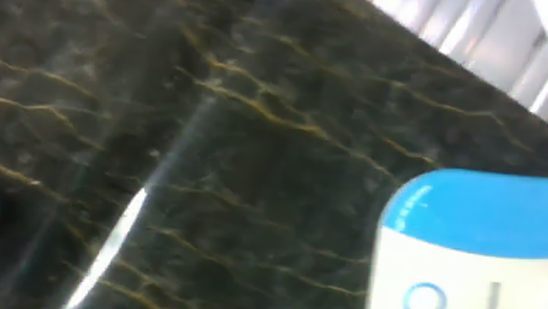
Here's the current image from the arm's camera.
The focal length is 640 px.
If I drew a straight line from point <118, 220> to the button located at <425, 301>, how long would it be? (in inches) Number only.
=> 8.2
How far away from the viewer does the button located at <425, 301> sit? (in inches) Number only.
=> 16.9
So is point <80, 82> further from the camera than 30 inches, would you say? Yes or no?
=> No.
